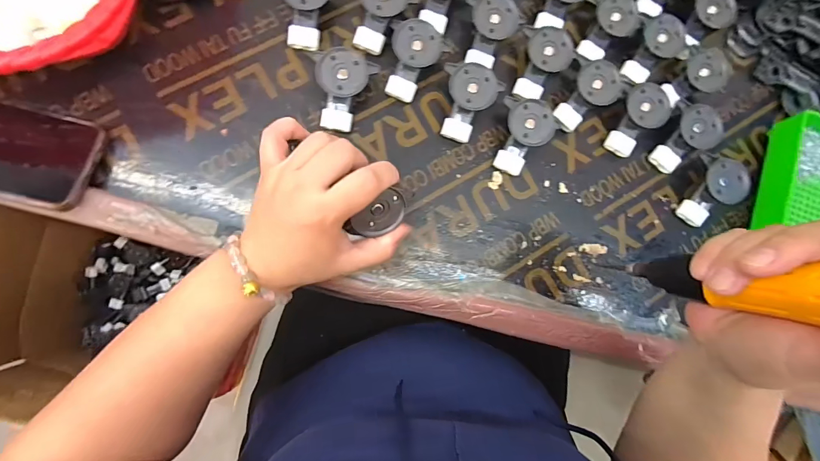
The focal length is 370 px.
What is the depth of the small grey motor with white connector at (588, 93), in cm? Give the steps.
Edges: (553, 115), (618, 71)
True span ≈ 7.7 cm
Span in pixels = √((618 - 553)² + (115 - 71)²) = 78 px
Distance from the camera = focal length · true span / span in pixels = 370 · 7.7 / 78 = 36.5 cm
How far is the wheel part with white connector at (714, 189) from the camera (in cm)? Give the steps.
Edges: (738, 161), (694, 227)
True span ≈ 8.0 cm
Span in pixels = √((738 - 694)² + (227 - 161)²) = 79 px
Distance from the camera = focal length · true span / span in pixels = 370 · 8.0 / 79 = 37.5 cm
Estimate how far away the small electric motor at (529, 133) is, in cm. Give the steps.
Edges: (539, 100), (515, 176)
True span ≈ 7.6 cm
Span in pixels = √((539 - 515)² + (176 - 100)²) = 80 px
Distance from the camera = focal length · true span / span in pixels = 370 · 7.6 / 80 = 35.1 cm
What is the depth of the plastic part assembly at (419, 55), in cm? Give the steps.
Edges: (428, 22), (391, 96)
True span ≈ 7.7 cm
Span in pixels = √((428 - 391)² + (96 - 22)²) = 83 px
Distance from the camera = focal length · true span / span in pixels = 370 · 7.7 / 83 = 34.3 cm
